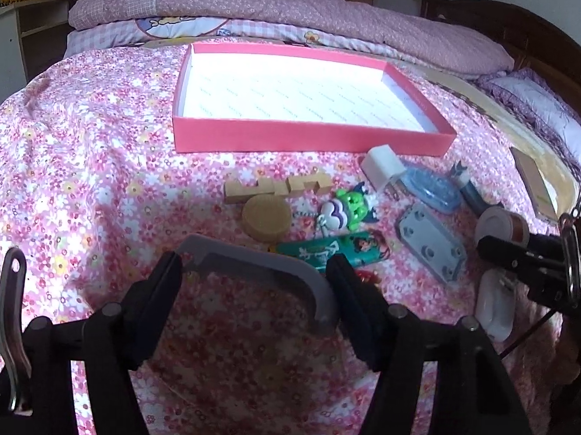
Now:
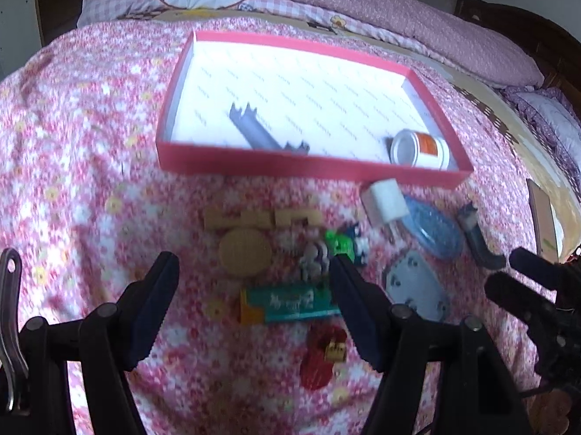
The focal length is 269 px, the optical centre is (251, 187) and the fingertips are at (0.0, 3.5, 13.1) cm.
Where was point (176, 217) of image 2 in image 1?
[196, 196]
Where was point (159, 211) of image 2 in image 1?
[179, 192]
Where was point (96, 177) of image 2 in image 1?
[115, 165]
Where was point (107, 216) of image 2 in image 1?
[129, 200]
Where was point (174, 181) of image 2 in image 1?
[190, 166]
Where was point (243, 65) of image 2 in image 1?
[238, 71]
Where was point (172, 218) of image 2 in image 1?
[193, 197]
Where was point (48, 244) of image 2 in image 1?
[68, 232]
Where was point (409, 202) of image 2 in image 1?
[405, 164]
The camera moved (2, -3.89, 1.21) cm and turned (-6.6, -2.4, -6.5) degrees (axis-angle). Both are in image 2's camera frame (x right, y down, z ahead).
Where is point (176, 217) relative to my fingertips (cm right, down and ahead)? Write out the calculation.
Same point in image 1: (196, 196)
Lens distortion: small
Corrected for the turn = (196, 196) rotated by (6.6, 2.4, 6.5) degrees = (209, 159)
Parallax in y = 159 − 217 = -58 px
Pixels from centre = 159 − 187 = -28 px
Depth = (focal length × move down − pixels from centre × move ahead) / parallax = (269 × (-3.89) − (-28) × 1.21) / (-58) = (-1046.41 − (-33.88)) / (-58) = -1012.53 / (-58) = 17.5 cm
Right of the camera ≈ -5.1 cm
Down from the camera ≈ 2.0 cm
Offset = (right, down, depth) − fingertips = (-5.1, 2.0, 17.5) − (0.0, 3.5, 13.1) = (-5.1, -1.5, 4.4) cm
Would closing now pinch that exact spot? no
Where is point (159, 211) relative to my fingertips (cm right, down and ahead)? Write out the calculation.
Same point in image 1: (179, 192)
Lens distortion: small
Corrected for the turn = (179, 192) rotated by (6.6, 2.4, 6.5) degrees = (192, 154)
Parallax in y = 154 − 211 = -57 px
Pixels from centre = 154 − 187 = -33 px
Depth = (focal length × move down − pixels from centre × move ahead) / parallax = (269 × (-3.89) − (-33) × 1.21) / (-57) = (-1046.41 − (-39.93)) / (-57) = -1006.48 / (-57) = 17.7 cm
Right of the camera ≈ -6.4 cm
Down from the camera ≈ 1.6 cm
Offset = (right, down, depth) − fingertips = (-6.4, 1.6, 17.7) − (0.0, 3.5, 13.1) = (-6.4, -1.9, 4.6) cm
Would closing now pinch that exact spot? no
